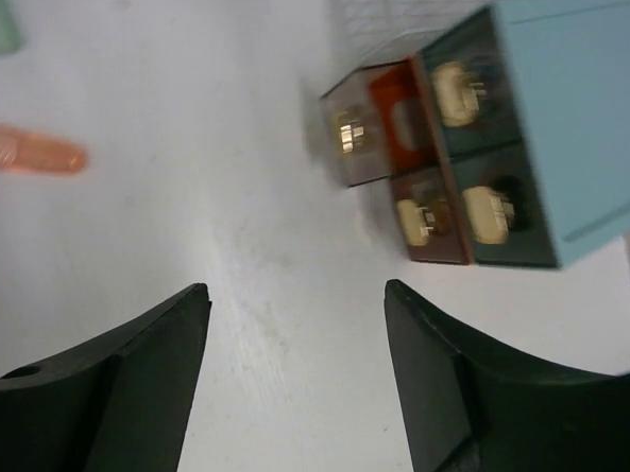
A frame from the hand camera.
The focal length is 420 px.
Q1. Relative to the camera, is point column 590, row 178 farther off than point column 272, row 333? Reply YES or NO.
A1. NO

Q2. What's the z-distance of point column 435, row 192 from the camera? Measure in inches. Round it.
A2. 13 inches

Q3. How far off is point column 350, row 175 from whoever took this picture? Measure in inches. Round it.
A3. 13 inches

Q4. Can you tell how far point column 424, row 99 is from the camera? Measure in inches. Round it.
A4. 12 inches

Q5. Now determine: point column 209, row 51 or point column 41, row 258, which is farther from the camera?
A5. point column 209, row 51

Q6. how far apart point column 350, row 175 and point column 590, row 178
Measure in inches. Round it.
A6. 6 inches

